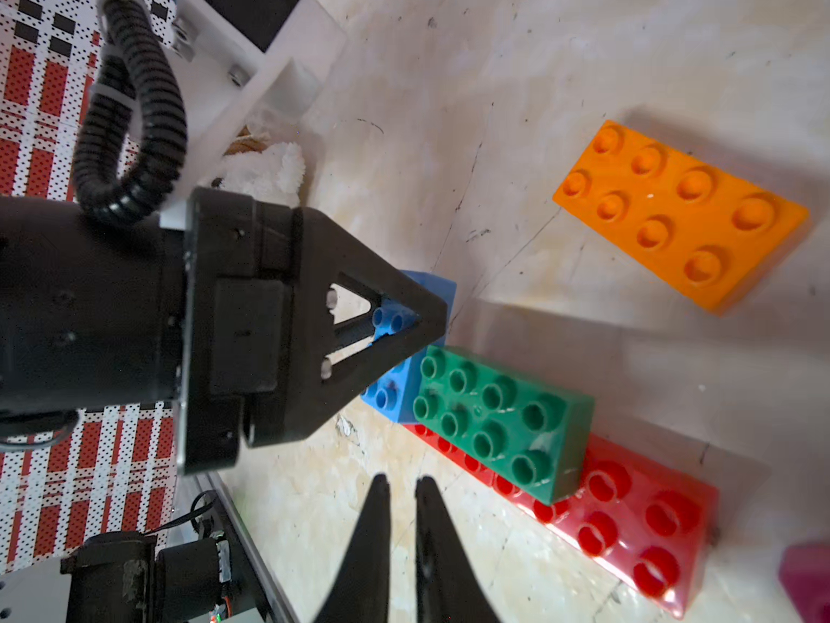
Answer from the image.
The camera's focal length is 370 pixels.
Using the green lego brick at [518, 423] as the anchor, say whether the orange brick at [710, 230] is right or left of it in the image.
right
The green lego brick at [518, 423] is the goal: which vertical direction on screen gets the orange brick at [710, 230] there?
down
